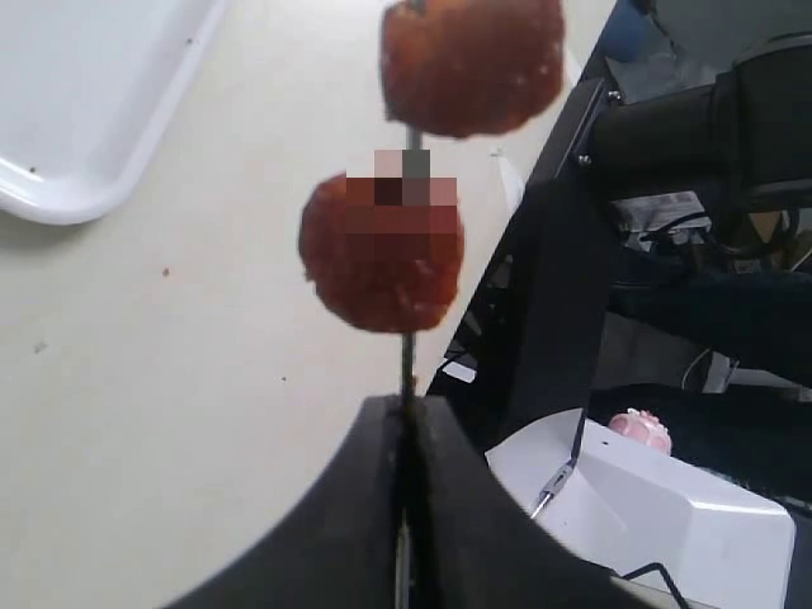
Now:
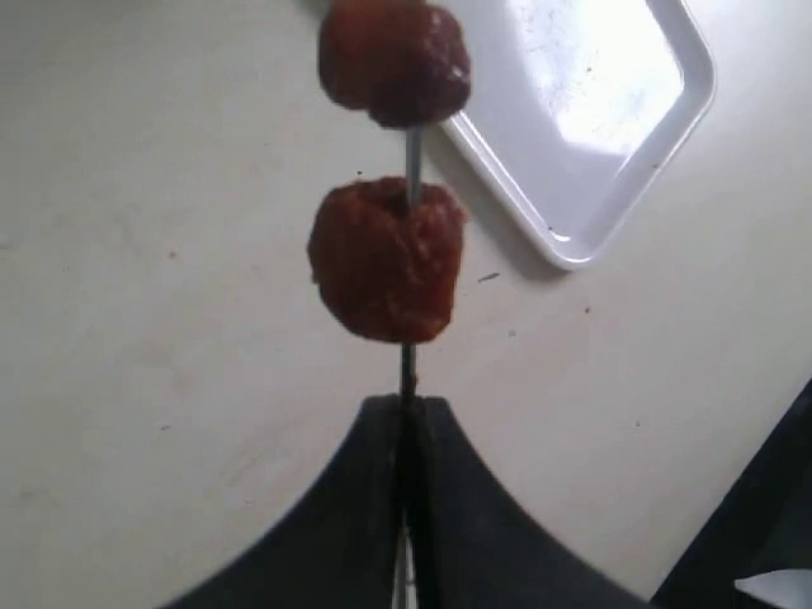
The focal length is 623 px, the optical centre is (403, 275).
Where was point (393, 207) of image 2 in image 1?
moved
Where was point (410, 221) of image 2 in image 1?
moved
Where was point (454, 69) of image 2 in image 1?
moved
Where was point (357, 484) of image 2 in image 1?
on the gripper
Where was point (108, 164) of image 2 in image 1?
out of view
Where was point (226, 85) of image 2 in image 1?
out of view
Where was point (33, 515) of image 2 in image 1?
out of view
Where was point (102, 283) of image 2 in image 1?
out of view
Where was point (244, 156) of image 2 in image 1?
out of view
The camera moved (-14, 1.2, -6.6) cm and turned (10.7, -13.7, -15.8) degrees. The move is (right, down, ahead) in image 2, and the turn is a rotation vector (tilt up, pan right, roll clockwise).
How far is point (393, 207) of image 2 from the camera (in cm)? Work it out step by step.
Match in image 1: it moved, so can't triangulate
Depth by eye ≈ 10.1 cm
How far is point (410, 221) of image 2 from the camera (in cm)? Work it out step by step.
Match in image 1: it moved, so can't triangulate
Depth by eye ≈ 10.0 cm
